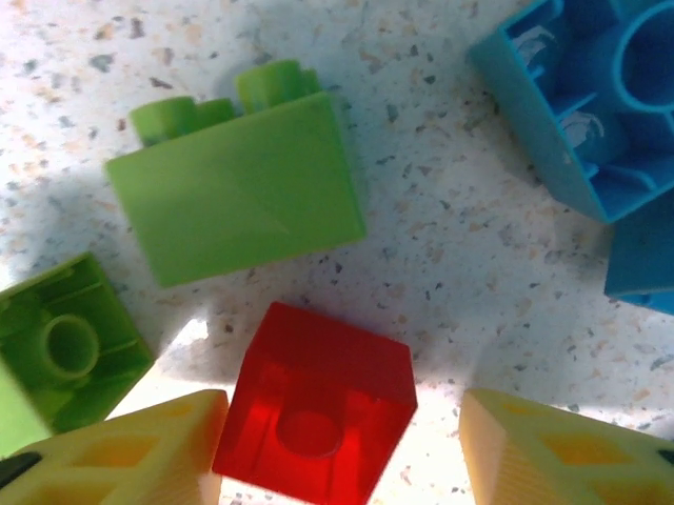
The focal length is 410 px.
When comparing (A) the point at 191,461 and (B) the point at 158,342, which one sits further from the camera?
(B) the point at 158,342

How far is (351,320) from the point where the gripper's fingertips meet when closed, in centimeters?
2.0

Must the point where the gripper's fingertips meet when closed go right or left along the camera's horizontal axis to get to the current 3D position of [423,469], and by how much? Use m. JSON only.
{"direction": "right", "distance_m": 0.021}

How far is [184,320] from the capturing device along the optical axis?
0.321ft

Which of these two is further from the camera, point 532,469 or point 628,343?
point 628,343

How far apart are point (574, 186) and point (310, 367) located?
0.171 ft

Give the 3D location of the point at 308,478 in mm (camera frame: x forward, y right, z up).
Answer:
(81, -6, -44)

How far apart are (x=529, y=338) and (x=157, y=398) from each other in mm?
93

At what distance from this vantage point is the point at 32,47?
0.080 meters

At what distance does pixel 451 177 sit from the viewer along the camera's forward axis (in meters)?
0.082

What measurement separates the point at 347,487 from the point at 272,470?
0.015 metres

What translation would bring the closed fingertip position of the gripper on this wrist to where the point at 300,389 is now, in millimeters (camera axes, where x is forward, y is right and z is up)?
(-18, -8, 10)

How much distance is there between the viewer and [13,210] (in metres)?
0.092

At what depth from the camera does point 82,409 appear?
8.4cm

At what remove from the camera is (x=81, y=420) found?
3.17 inches

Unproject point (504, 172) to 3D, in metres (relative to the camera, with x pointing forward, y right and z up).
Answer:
(0.080, 0.033, 0.017)

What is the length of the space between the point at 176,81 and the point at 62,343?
5.8cm

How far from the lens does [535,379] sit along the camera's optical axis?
0.096 metres

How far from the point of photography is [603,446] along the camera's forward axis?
67 millimetres

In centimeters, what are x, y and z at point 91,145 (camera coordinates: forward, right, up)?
(8.5, -5.2, 2.3)

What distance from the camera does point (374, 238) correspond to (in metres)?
0.087

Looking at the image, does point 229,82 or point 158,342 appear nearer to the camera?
point 229,82

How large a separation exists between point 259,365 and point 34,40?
76mm

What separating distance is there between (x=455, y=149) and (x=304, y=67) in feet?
0.107
